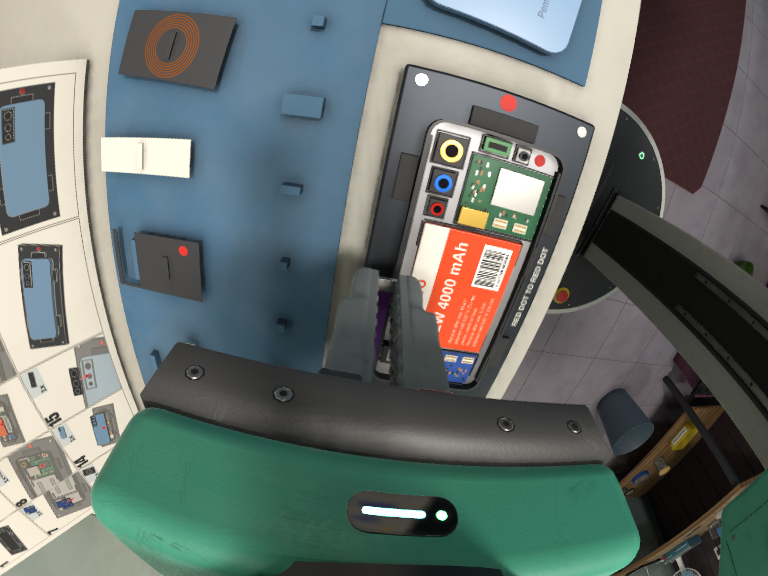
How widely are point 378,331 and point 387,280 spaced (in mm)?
29

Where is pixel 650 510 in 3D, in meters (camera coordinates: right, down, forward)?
(1.776, 1.482, 1.501)

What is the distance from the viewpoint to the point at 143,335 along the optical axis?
0.233 meters

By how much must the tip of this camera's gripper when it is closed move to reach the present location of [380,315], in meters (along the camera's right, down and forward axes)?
(-0.002, 0.012, 0.003)

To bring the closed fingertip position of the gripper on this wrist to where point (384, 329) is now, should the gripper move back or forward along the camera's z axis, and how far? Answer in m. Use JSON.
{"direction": "forward", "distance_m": 0.040}

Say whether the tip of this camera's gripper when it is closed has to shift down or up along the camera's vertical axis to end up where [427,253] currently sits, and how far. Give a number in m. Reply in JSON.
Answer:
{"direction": "up", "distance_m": 0.019}

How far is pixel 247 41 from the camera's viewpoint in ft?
0.460

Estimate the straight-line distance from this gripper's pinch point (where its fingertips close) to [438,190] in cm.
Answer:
5.5

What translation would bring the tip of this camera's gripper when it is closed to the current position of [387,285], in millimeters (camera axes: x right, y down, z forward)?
(1, -2, -5)

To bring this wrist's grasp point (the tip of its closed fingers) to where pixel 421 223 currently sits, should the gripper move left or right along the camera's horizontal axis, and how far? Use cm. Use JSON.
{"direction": "right", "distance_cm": 1.9}

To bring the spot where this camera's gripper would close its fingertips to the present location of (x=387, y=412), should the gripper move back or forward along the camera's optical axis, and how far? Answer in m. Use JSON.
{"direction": "back", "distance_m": 0.094}

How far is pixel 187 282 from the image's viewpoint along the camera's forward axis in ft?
0.654

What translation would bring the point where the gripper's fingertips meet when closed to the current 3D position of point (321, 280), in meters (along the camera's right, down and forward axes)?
(-0.038, -0.005, 0.043)

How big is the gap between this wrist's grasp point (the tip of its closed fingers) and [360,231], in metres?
0.048

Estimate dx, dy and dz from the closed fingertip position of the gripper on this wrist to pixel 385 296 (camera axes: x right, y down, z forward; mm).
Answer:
(0, 3, -2)

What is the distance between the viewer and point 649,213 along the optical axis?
56.4 cm

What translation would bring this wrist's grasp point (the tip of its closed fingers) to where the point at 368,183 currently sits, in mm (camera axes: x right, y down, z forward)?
(-9, -57, 18)

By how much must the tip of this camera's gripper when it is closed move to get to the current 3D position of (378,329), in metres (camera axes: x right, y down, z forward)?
(-0.003, 0.020, 0.007)
